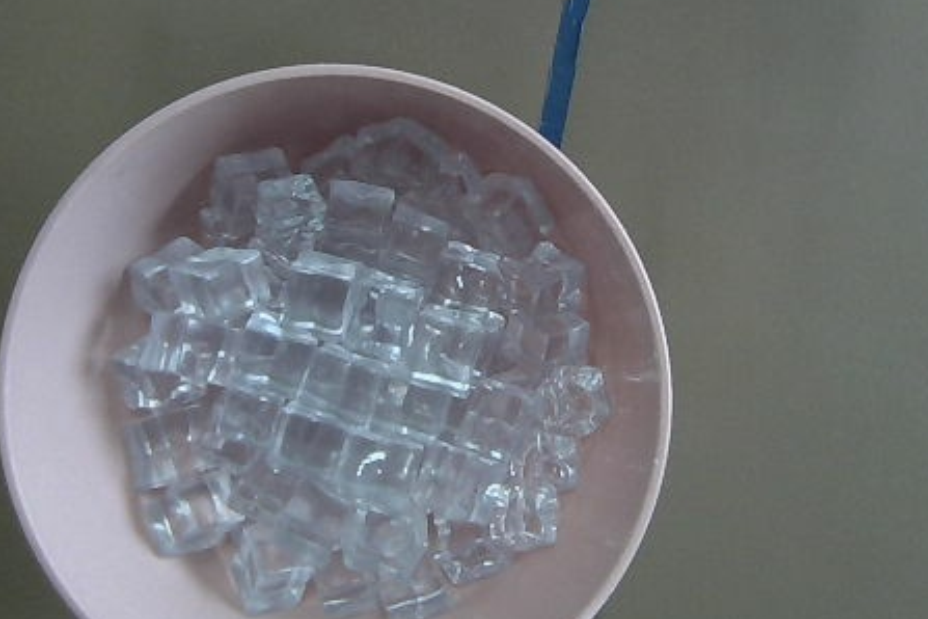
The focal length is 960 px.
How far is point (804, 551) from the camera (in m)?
0.384
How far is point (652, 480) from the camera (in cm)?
29.2
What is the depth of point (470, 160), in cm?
33.9
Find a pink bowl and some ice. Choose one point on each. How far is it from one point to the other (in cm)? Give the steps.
Pink bowl: pixel (165, 613), depth ≈ 31.3 cm
Ice: pixel (187, 516), depth ≈ 33.4 cm
Difference across the image ≈ 2.5 cm
Depth difference = 33.4 - 31.3 = 2.1 cm
Distance = √(difference across the image² + depth difference²) = √(2.5² + 2.1²) = 3.3 cm
